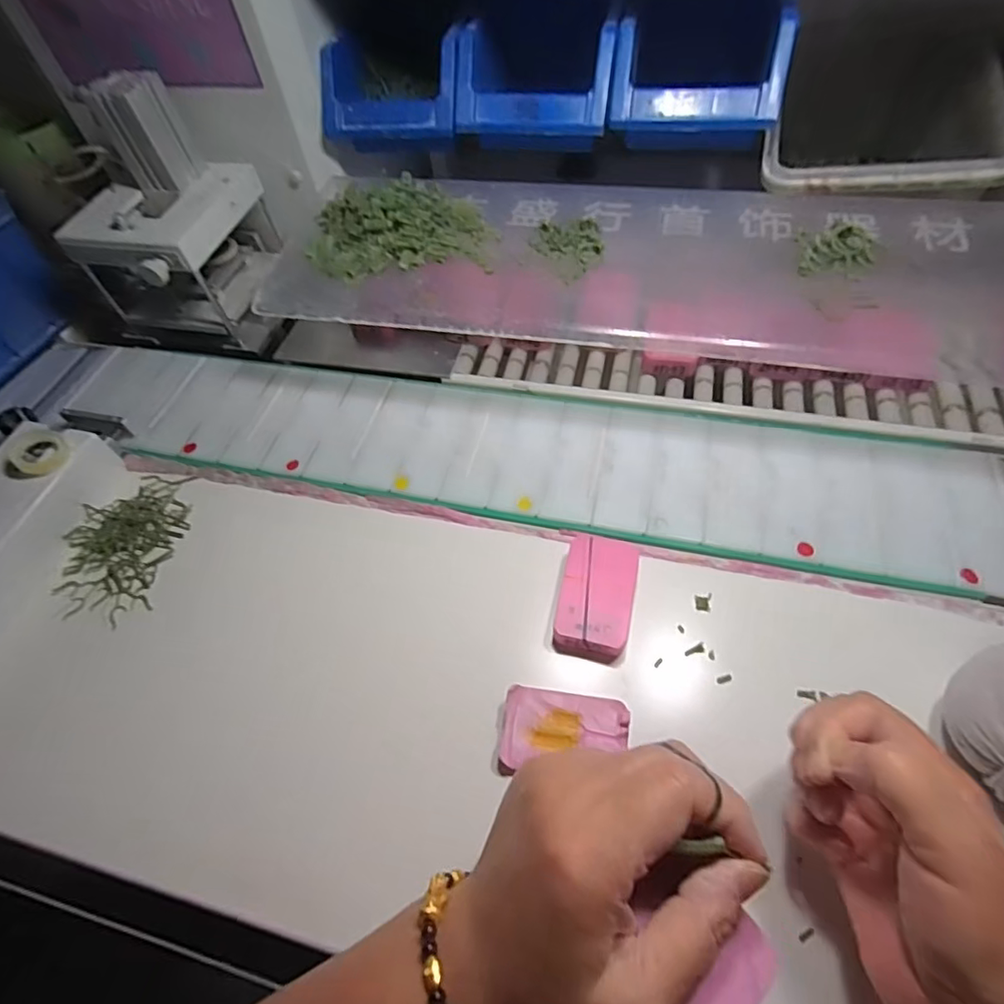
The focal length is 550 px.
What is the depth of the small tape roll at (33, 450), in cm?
42.2
